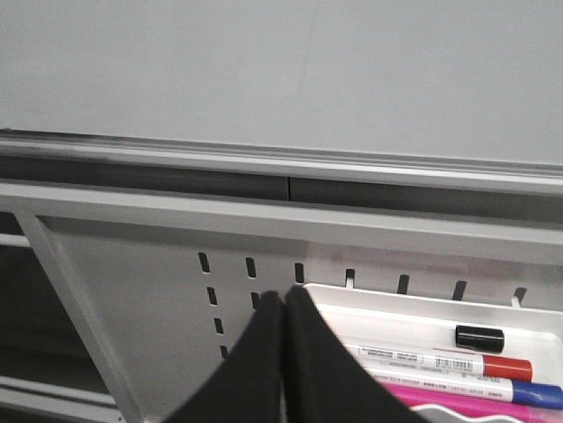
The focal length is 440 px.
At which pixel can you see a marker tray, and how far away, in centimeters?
(382, 300), 34.8 centimeters

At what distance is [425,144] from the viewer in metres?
0.25

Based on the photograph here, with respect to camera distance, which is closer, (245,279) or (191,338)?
(245,279)

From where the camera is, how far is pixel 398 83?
234mm

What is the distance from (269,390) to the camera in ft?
0.23

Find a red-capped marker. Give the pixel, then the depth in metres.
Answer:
[445, 362], 0.315 metres

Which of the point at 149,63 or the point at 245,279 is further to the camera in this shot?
the point at 245,279

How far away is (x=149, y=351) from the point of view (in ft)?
1.54

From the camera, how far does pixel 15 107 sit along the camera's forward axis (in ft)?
0.96

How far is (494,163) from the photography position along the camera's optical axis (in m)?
0.25

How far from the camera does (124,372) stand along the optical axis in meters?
0.50

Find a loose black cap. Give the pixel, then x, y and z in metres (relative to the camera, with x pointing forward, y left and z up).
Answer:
[480, 337], at (0.324, -0.145, -0.092)

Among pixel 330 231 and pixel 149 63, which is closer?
pixel 149 63

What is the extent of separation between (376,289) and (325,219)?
3.40 inches

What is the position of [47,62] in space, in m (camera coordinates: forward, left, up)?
(0.267, 0.140, 0.089)

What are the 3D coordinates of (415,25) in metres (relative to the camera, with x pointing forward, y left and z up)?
(0.214, -0.065, 0.090)

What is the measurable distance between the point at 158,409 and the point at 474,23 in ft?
1.74

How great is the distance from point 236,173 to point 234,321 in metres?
0.17

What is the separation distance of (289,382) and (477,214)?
233 mm

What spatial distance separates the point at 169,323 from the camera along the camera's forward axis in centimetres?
42.9
